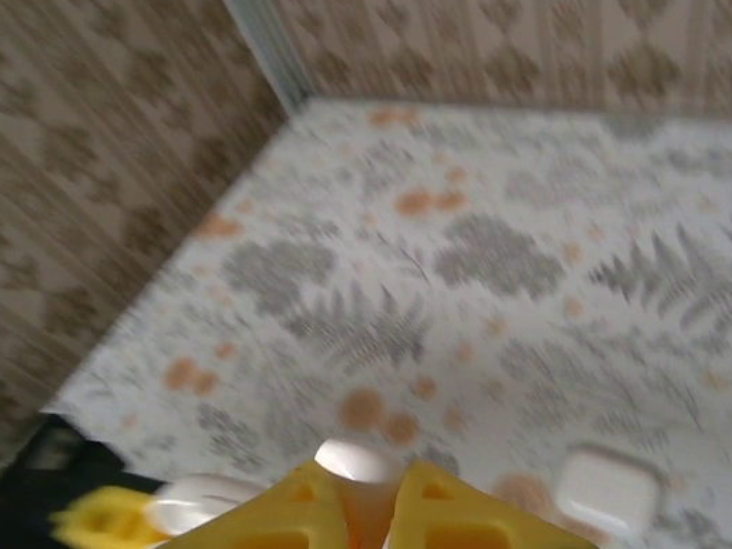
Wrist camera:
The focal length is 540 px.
Q1. From this vantage point, how far off is pixel (x=170, y=410)?
A1. About 52.8 centimeters.

Q2. From the camera's viewpoint, is pixel (x=215, y=160) closer in than pixel (x=622, y=530)? Answer yes or no.
A2. no

Q3. As seen in the photo, which lies farther from the camera: pixel (x=689, y=378) or pixel (x=36, y=396)?
A3. Pixel (x=36, y=396), I'd say.

Q4. Pixel (x=170, y=410) is how far from pixel (x=36, y=396)?
A4. Around 25.8 centimeters.

Q5. What distance is pixel (x=683, y=233) from the camera at?
A5. 44.2 centimeters, roughly.

Q6. I need to know if pixel (x=445, y=80) is closer than 52 centimeters to the camera. Answer yes or no.
A6. no

Q7. Could you work out the distance between pixel (x=683, y=233) and pixel (x=622, y=530)?
A7. That's roughly 24.7 centimeters.

